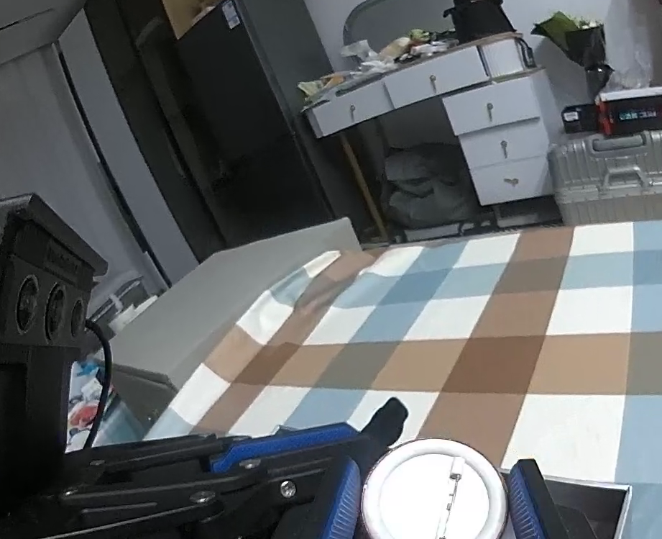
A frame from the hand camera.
Report the depth difference of point x=192, y=67 with respect to the pin badge at x=433, y=517.
Options: 4.49 m | 1.98 m | 2.98 m | 6.76 m
-> 1.98 m
Tell me the distance from the viewpoint to point x=166, y=293.
Options: 0.18 m | 0.39 m | 0.85 m | 1.86 m
-> 0.85 m
Depth estimate for point x=105, y=248, please.
Options: 5.64 m | 3.17 m | 1.78 m | 1.00 m
-> 3.17 m
Along the viewing direction, how far away is point x=433, y=10?
Options: 3.07 m | 0.98 m | 0.55 m | 1.73 m
-> 1.73 m
Let me know whether point x=658, y=124 is farther from the camera than 0.5 m.
Options: Yes | No
-> Yes
What's the straight distance from point x=318, y=17 over to the pin badge at x=433, y=517?
Options: 5.13 m | 2.47 m
-> 2.47 m
Judging by depth only, is point x=318, y=17 nearer to the viewer than point x=363, y=54?
Options: No | Yes
-> No
Distance of point x=105, y=248 relative to point x=166, y=293?
Options: 4.50 m | 2.75 m | 7.37 m | 12.05 m
-> 2.75 m
